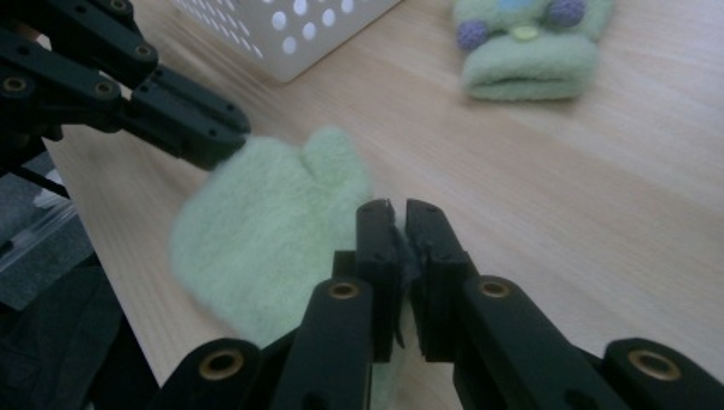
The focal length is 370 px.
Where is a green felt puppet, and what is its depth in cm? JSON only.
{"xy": [528, 38], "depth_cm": 17.4}
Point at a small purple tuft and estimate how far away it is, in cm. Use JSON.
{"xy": [472, 29], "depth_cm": 18.7}
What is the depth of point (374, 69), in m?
0.219
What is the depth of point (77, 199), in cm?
22.1
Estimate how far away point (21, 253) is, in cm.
111.9
